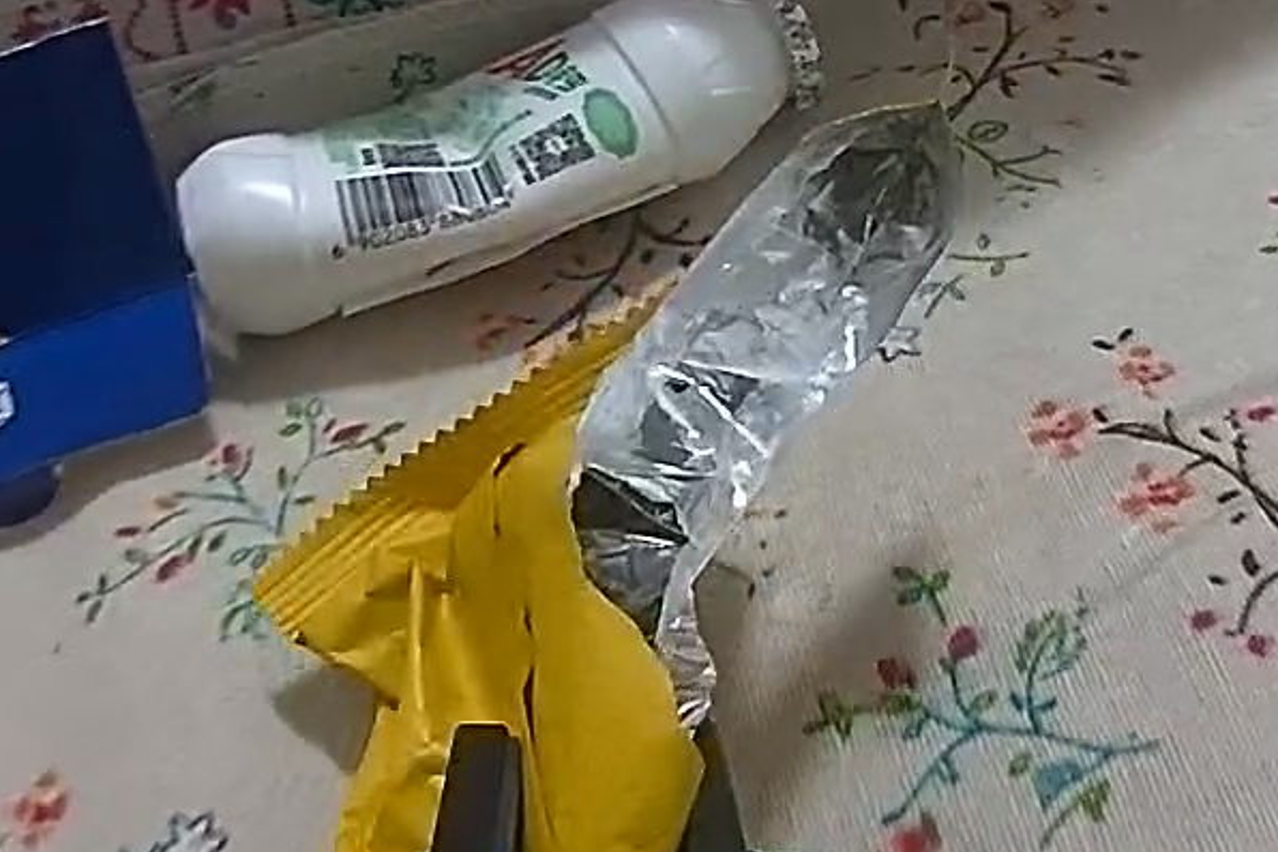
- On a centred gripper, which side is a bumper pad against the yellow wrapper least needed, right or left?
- Right
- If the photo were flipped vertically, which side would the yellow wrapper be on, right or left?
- Left
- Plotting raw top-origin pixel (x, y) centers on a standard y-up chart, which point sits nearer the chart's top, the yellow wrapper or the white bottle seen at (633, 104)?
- The yellow wrapper
